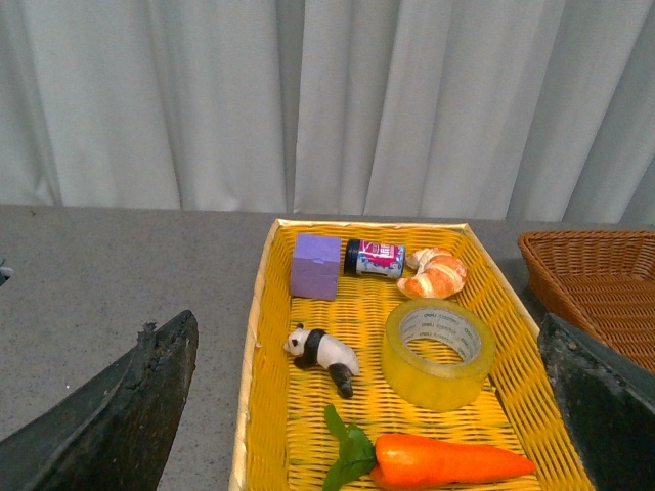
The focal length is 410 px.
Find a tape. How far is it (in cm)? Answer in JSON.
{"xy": [435, 386], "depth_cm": 37.7}
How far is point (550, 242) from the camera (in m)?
0.582
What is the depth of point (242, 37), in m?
0.564
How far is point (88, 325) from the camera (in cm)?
47.4
